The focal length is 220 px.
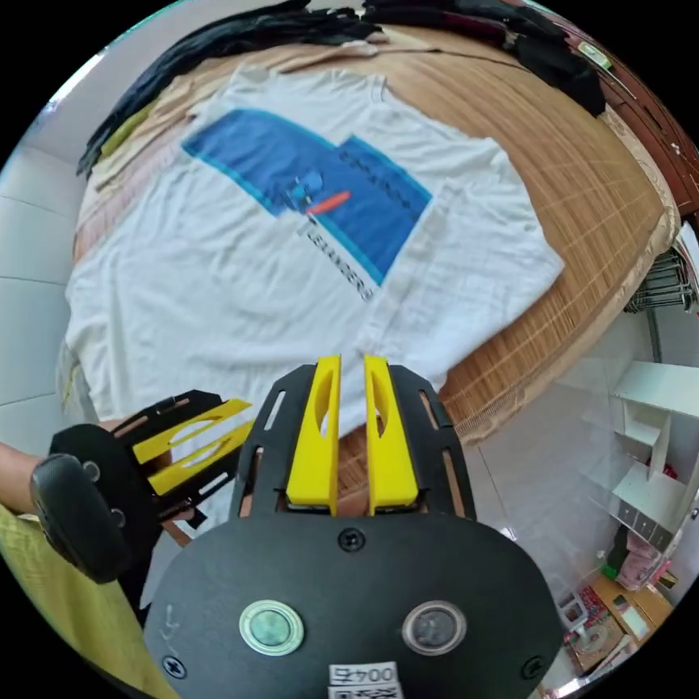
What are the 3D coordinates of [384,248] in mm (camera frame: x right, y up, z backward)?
(43, 128, -268)

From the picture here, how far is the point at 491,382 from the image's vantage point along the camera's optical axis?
26.1cm

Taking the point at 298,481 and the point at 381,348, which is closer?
the point at 298,481

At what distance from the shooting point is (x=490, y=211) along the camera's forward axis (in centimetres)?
25.3

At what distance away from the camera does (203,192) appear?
11.06 inches

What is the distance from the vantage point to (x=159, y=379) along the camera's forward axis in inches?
11.16

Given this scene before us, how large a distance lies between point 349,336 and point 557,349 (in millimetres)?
314

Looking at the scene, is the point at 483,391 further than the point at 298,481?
Yes

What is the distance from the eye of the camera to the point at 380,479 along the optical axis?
0.06 meters

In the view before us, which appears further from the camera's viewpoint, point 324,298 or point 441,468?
point 324,298

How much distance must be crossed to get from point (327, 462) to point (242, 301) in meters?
0.27

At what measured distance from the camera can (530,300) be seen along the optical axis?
24.1 cm

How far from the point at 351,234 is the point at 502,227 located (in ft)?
0.70

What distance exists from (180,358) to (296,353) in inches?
7.39

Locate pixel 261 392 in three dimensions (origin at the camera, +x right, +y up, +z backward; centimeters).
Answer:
(-11.3, -5.4, -27.4)

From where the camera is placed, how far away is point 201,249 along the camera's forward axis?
281 mm

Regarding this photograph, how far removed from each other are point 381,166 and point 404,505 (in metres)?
0.38

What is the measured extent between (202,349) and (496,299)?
1.314 feet

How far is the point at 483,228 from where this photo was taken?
0.25 meters

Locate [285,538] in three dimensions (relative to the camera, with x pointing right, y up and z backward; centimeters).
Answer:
(-1.6, -4.5, -4.1)

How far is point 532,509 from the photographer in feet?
2.78
